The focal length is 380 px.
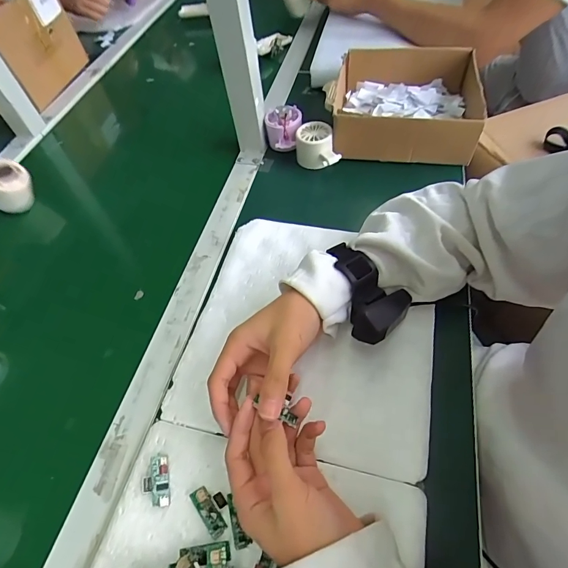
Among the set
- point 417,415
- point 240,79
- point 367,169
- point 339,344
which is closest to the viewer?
point 417,415

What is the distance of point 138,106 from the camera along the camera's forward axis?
113.1cm

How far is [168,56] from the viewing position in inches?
39.43

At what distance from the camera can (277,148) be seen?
0.575 meters

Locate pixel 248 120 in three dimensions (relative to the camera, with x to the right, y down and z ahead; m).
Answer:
(-0.053, -0.243, 0.563)

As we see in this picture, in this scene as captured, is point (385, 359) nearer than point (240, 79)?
Yes

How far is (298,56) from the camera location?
0.912m

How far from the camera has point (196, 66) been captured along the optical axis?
1.033 m

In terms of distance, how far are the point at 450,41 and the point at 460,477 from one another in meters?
0.680

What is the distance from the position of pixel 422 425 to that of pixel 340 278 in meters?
0.153

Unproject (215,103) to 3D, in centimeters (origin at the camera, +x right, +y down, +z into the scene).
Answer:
(-20.9, -55.0, 115.2)

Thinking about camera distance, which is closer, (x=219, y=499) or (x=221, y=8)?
(x=219, y=499)

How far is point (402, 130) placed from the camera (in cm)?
50.4

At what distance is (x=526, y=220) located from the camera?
0.327 meters

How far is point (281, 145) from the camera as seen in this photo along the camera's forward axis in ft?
1.870

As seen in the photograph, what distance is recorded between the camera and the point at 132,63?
100.5cm

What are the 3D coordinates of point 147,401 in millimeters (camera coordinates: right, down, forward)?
(-140, 120, 386)

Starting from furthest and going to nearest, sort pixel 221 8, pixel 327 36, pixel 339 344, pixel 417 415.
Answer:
pixel 327 36
pixel 221 8
pixel 339 344
pixel 417 415

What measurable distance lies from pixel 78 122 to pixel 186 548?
2.954 feet

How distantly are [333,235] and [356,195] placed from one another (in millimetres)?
176

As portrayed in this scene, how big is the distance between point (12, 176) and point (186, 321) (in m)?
0.356

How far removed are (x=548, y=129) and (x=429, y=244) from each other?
1.225 ft

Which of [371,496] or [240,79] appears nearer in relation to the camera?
[371,496]
